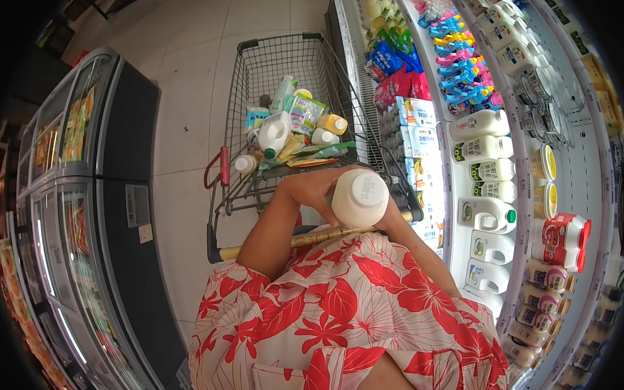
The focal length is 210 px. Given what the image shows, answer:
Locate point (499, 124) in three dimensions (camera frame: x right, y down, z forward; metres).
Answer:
(0.557, -0.223, 0.413)

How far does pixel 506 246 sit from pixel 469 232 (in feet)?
0.616

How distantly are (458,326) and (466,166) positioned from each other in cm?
66.8

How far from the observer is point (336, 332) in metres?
0.183

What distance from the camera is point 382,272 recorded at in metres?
0.302

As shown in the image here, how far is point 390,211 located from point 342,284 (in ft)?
0.660

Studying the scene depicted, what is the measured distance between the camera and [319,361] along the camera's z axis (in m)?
0.139

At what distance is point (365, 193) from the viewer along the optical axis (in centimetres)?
22.6

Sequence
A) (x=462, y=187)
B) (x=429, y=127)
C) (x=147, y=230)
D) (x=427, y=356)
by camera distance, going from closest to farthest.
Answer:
(x=427, y=356) → (x=462, y=187) → (x=429, y=127) → (x=147, y=230)

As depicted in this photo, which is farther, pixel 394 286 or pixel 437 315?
pixel 394 286

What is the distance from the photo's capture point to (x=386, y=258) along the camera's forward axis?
339 millimetres

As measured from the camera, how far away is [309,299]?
0.230 m

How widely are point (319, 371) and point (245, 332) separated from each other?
0.090 meters

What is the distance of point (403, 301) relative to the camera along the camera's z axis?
235 millimetres

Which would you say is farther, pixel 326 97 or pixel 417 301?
pixel 326 97

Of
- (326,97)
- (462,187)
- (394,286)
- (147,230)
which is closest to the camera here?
(394,286)

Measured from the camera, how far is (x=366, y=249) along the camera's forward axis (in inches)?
13.66

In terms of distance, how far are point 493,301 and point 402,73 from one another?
1017 millimetres

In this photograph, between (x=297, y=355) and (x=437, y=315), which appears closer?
(x=297, y=355)

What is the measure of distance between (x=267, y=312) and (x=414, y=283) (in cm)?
21.3

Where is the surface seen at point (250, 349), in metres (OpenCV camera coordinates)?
(-0.063, 0.156, 0.167)

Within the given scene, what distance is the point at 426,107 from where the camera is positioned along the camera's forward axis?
0.755m

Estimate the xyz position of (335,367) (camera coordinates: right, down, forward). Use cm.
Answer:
(2.0, 14.6, 13.5)
